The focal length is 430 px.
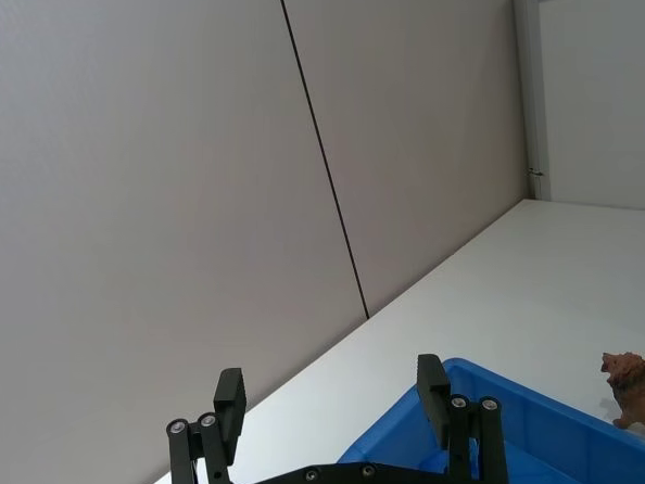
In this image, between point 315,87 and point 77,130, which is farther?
point 315,87

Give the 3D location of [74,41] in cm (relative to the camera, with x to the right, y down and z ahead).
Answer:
(-19.7, -15.9, 33.1)

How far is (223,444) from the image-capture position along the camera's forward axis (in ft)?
0.471

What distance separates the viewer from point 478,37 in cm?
64.1

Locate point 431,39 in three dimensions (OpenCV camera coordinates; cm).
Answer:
(15.0, -27.9, 58.1)

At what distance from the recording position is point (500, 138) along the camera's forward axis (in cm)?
72.4

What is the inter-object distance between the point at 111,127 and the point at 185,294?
0.169 meters

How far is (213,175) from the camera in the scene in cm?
42.2

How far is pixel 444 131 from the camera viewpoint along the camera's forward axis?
0.632 m

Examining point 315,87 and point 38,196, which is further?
point 315,87

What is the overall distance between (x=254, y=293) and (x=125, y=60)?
260mm

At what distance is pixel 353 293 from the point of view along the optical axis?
1.880 ft

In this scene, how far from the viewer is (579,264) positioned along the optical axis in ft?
1.913

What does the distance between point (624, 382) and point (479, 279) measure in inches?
11.11

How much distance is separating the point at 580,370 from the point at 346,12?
1.508ft

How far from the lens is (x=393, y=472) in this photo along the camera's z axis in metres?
0.119

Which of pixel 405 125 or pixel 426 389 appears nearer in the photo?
pixel 426 389

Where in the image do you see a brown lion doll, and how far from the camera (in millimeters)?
(635, 390), 329 millimeters
